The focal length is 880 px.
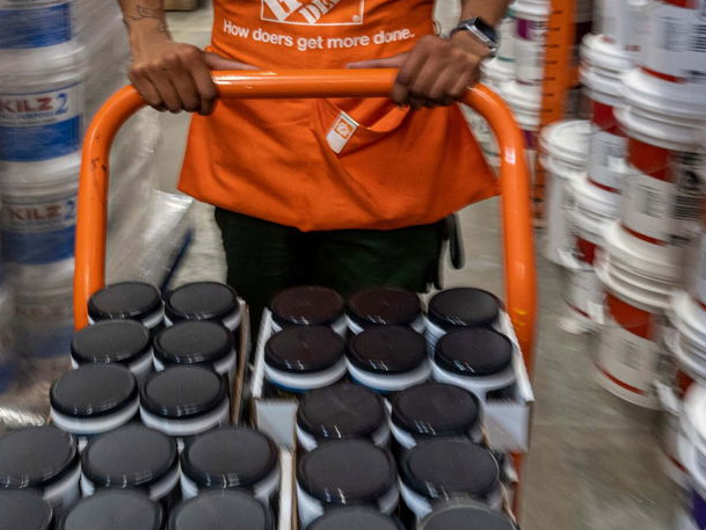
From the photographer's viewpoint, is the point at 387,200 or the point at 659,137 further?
the point at 659,137

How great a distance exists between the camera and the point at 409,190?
1.40 m

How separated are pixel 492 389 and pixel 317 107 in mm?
583

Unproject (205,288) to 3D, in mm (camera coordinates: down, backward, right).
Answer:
(28, -1074, -181)

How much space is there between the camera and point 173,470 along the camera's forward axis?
77cm

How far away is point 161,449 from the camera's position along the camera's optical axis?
78cm

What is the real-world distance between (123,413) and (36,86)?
1.23 metres

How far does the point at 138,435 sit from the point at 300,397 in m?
0.18

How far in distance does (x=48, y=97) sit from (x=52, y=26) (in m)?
0.16

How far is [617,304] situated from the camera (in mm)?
2163

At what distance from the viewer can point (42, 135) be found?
6.26ft

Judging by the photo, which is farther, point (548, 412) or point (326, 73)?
point (548, 412)

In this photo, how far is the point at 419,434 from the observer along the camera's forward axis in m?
0.83

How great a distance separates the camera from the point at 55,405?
0.85 meters

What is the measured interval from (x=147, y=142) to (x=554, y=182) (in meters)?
1.26

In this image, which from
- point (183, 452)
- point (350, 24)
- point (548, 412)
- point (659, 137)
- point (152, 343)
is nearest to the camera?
point (183, 452)

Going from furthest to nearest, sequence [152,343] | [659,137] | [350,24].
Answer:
1. [659,137]
2. [350,24]
3. [152,343]

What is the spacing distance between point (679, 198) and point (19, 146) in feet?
4.71

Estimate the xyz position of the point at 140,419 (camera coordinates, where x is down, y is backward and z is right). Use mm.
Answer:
(153, -869, -211)

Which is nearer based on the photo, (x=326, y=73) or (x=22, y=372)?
(x=326, y=73)

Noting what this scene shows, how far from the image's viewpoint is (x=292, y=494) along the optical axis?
2.61 feet

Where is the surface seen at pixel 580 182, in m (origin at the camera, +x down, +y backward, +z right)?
(-0.22, -2.43, 0.61)

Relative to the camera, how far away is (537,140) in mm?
3107
